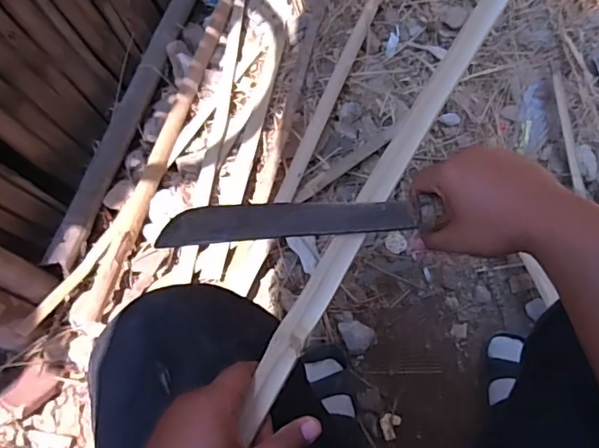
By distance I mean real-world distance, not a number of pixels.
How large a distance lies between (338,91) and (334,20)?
19.7 centimetres

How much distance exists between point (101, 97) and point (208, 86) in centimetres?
18.8

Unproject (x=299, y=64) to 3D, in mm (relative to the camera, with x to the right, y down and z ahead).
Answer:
(2, -313, 1054)

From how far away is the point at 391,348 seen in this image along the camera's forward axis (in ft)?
2.72

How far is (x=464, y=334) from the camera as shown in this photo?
822mm

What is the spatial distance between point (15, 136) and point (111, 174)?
152 millimetres

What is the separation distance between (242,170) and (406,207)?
55.7 centimetres

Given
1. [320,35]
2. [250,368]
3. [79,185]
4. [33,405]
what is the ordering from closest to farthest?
[250,368], [33,405], [79,185], [320,35]

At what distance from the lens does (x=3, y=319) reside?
812 mm

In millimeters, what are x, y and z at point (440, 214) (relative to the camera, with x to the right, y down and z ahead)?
(118, -8, 435)

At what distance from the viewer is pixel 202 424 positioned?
377 millimetres

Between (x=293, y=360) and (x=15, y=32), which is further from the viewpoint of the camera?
(x=15, y=32)

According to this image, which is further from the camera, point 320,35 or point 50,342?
point 320,35

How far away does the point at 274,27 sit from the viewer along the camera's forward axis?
1.13 meters

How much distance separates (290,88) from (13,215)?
505 mm

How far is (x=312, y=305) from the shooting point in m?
0.44

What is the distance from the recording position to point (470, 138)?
0.94 m

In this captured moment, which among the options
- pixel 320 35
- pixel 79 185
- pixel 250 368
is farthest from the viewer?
pixel 320 35

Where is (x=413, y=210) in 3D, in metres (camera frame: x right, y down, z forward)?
(0.098, -0.012, 0.448)

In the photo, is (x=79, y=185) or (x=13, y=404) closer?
(x=13, y=404)

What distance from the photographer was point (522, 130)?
3.014 ft

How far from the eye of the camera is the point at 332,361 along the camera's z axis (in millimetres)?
803

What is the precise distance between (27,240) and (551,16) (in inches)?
40.05
